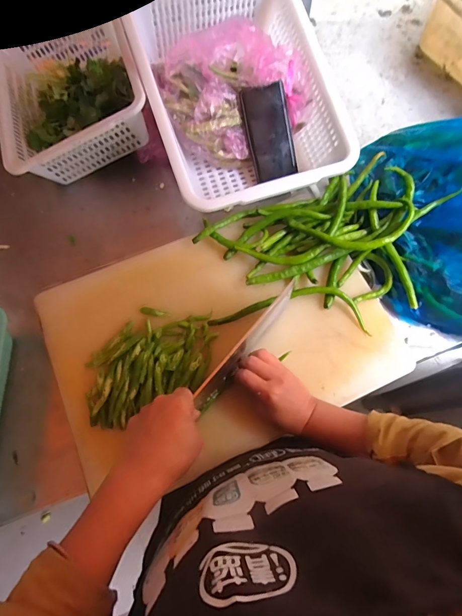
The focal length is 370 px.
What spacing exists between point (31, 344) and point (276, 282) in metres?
0.388

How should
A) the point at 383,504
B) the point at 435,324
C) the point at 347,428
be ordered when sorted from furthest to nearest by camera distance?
the point at 435,324
the point at 347,428
the point at 383,504

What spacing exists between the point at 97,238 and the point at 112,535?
47.9cm

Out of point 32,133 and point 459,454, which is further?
point 32,133

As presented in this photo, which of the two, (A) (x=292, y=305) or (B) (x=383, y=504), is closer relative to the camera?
(B) (x=383, y=504)

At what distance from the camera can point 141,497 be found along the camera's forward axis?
1.042 ft

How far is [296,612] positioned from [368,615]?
0.109 ft

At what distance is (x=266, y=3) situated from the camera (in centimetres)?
64.0

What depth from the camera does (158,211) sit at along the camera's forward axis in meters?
0.673

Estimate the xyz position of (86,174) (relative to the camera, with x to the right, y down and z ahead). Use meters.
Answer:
(-0.262, -0.241, 0.661)

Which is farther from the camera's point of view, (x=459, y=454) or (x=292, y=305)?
(x=292, y=305)

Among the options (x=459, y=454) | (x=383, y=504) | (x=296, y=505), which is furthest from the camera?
(x=459, y=454)

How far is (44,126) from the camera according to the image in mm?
626

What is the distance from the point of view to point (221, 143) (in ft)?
2.047

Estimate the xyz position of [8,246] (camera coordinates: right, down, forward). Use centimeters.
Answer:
(-38.1, -10.6, 62.5)

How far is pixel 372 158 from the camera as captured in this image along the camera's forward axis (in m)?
0.604

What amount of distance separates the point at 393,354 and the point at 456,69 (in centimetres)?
67.9

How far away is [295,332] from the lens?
554 millimetres

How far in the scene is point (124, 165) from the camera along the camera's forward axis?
26.65 inches

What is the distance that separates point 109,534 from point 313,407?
10.87 inches

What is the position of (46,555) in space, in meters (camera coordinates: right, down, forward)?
(-0.147, 0.197, 0.291)

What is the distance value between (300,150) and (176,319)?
15.74 inches

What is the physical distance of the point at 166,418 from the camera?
0.364 meters
